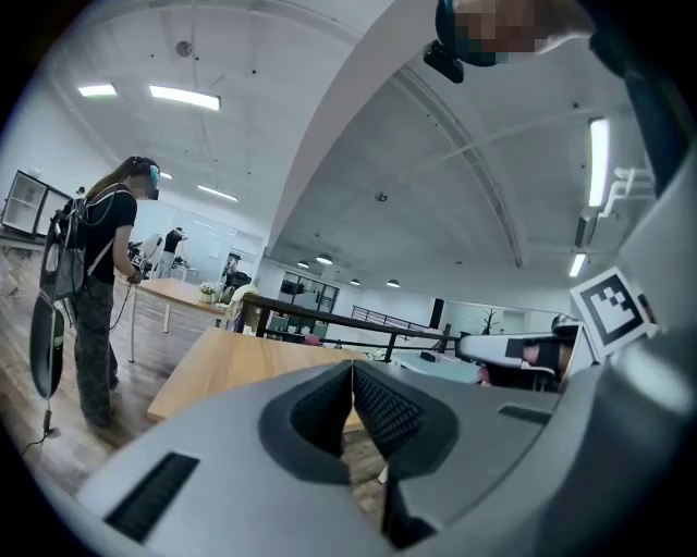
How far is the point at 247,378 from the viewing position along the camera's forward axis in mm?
528

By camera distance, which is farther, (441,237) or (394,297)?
(394,297)

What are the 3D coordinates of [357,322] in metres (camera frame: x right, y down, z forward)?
(0.089, 0.423, 1.508)

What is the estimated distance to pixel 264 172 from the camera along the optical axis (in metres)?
3.460

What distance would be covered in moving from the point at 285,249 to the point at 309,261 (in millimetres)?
1078

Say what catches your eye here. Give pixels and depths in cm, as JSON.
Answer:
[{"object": "desk", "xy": [234, 358], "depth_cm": 62.4}]

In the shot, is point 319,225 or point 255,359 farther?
point 319,225

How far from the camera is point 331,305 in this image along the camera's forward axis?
257.48 inches

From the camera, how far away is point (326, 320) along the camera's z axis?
1.347 metres

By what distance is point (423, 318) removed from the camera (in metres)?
5.706

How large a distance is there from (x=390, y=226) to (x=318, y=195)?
77.73 inches

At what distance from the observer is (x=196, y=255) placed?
3.806m

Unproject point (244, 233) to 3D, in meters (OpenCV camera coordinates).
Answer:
(-3.381, -1.451, 4.744)

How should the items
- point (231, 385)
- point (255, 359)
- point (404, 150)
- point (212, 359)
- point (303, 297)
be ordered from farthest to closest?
point (303, 297)
point (404, 150)
point (255, 359)
point (212, 359)
point (231, 385)

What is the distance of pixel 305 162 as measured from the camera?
1.208 metres

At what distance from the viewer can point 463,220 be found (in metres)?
2.936

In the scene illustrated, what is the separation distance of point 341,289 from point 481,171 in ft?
19.146

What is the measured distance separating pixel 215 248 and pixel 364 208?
452.9 centimetres
